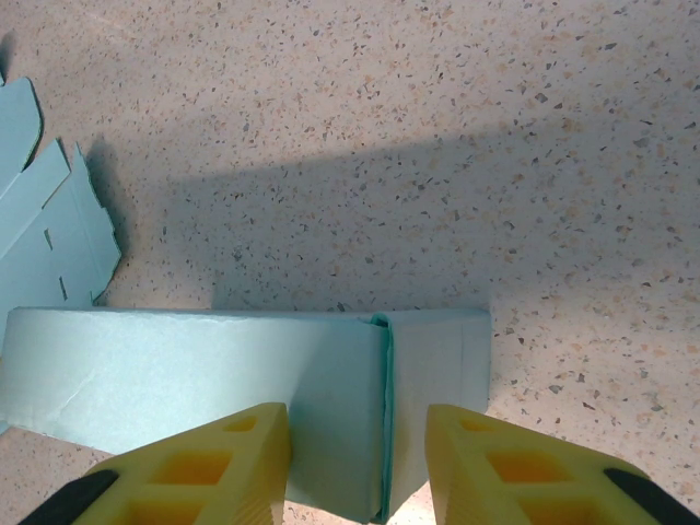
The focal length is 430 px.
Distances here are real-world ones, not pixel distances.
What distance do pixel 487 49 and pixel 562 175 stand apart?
0.06 m

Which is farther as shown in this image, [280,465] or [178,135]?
[178,135]

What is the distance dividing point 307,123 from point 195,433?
7.08 inches

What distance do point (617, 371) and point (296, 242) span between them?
0.15 metres

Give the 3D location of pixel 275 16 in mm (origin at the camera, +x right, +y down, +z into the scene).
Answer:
(-43, -139, 237)

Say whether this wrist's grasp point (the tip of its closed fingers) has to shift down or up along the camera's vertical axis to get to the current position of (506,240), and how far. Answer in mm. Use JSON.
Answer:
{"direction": "up", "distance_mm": 45}

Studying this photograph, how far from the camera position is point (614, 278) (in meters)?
0.15

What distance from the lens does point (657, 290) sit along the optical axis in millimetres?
147

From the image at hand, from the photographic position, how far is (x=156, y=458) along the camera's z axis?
0.07 m

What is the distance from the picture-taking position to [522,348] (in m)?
0.17

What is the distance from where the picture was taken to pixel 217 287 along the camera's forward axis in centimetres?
24.6

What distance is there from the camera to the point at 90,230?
0.30 metres

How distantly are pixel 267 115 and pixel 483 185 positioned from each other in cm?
12.7

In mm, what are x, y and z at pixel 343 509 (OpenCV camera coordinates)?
(-2, 49, 85)

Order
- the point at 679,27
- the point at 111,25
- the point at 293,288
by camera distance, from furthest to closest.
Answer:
the point at 111,25 > the point at 293,288 > the point at 679,27

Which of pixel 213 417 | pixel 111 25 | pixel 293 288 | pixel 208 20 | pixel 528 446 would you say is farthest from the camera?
pixel 111 25

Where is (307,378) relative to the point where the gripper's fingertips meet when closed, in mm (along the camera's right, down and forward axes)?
(-11, -11, -2)

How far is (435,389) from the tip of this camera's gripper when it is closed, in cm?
2.6

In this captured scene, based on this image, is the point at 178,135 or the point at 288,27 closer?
the point at 288,27

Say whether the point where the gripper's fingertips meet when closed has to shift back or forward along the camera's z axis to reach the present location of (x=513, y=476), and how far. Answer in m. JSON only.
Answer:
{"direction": "back", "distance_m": 0.021}

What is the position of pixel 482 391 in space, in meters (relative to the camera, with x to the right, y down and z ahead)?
(0.049, 0.046, 0.160)

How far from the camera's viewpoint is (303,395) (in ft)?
0.30

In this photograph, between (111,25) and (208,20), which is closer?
(208,20)

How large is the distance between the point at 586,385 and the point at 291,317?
0.397 ft

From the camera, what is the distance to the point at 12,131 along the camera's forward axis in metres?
0.37

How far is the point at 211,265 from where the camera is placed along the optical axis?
0.816ft

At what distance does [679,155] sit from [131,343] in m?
0.19
